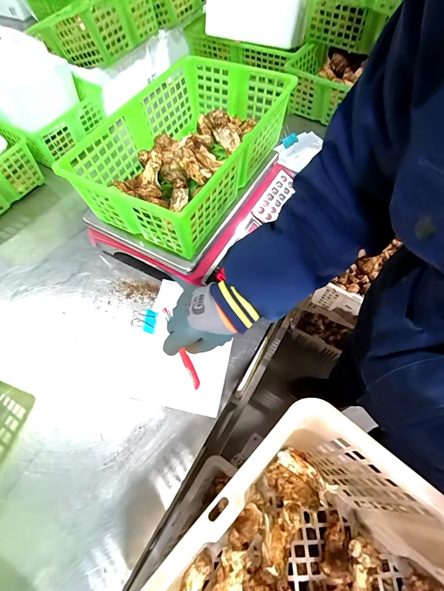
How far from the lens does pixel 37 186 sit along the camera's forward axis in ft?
2.160

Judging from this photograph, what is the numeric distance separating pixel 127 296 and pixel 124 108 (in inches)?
11.73

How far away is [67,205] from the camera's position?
0.658 meters

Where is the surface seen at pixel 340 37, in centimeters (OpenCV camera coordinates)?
(25.6, -56.0, 65.4)

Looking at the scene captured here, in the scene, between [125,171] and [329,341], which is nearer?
[125,171]

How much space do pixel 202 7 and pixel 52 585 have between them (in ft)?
3.839

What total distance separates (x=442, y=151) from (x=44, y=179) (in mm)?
739

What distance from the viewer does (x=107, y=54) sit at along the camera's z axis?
2.093 ft

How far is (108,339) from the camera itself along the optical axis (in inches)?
19.52

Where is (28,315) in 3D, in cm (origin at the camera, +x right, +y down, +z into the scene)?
(-34.7, 3.7, 52.4)

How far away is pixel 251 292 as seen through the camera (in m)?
0.355

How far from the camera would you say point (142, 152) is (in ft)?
1.595

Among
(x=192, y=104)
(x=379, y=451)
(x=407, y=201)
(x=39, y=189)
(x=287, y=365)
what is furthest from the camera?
(x=287, y=365)

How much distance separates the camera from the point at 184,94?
545 mm

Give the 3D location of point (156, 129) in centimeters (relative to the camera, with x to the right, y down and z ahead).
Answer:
(-11.6, -29.4, 52.5)

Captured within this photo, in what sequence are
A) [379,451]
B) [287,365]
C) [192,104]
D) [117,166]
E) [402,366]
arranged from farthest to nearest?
[287,365]
[192,104]
[117,166]
[402,366]
[379,451]

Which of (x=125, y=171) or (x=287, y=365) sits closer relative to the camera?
(x=125, y=171)

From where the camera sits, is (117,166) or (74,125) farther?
(74,125)

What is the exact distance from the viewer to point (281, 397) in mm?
1137

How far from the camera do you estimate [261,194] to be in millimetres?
533

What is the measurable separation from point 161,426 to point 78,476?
0.124 meters

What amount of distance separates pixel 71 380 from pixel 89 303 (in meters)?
0.136

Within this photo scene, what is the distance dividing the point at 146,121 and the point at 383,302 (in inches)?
18.31
